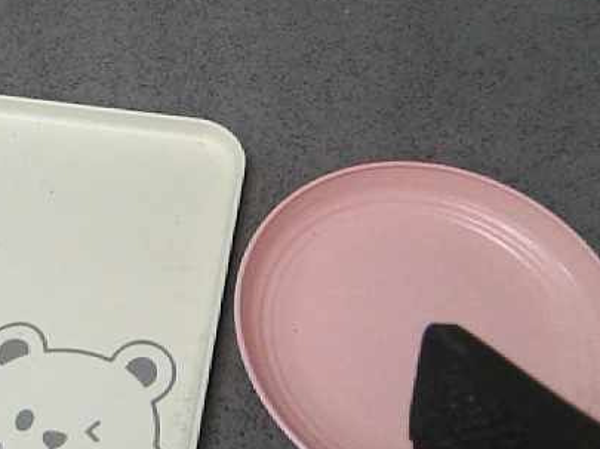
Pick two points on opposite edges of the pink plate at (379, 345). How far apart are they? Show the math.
Actual span ≈ 19.7 cm
Opposite edges: (259, 395), (594, 256)
Span in pixels = √((594 − 259)² + (395 − 256)²) = 363 px
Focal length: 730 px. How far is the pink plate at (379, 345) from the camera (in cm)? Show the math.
Distance from the camera = focal length × actual span / span in pixels = 730 × 19.7 / 363 = 39.6 cm
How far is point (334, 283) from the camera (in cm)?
41.3
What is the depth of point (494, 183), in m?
0.426
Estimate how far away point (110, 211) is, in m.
0.445
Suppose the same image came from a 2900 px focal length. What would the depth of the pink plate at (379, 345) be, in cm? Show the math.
Distance from the camera = focal length × actual span / span in pixels = 2900 × 19.7 / 363 = 157.4 cm
